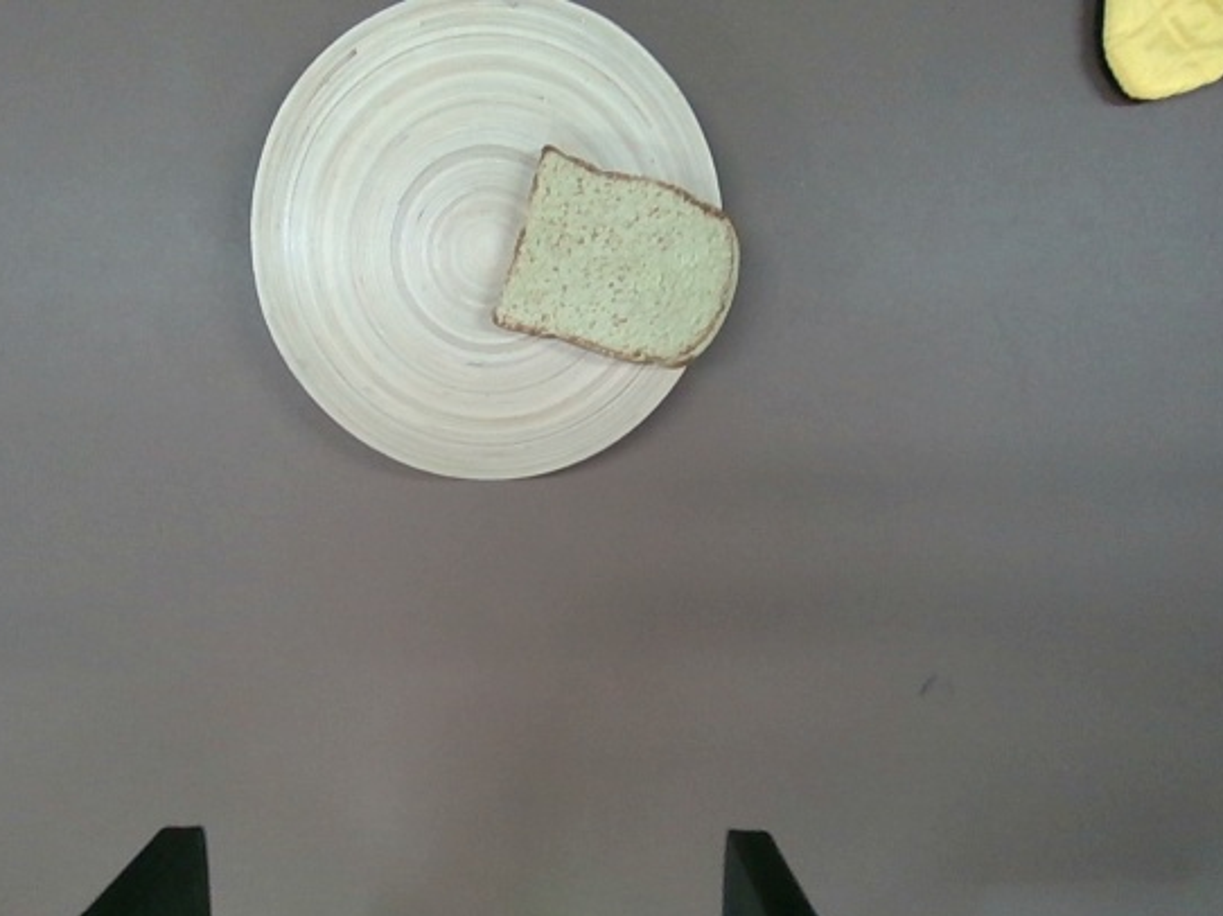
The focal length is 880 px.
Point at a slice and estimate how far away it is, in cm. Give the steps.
Location: (628, 265)
Edge pixels: (520, 235), (731, 298)
Size in the image = √((731 − 520)² + (298 − 235)²) = 220 px
Real size ≈ 14.2 cm
Depth = focal length × real size ÷ size in the image = 880 × 14.2 ÷ 220 = 56.8 cm
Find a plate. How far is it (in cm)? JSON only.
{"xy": [402, 147], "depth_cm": 56.4}
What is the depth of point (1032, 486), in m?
0.631
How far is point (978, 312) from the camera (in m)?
0.604
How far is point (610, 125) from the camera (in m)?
0.552
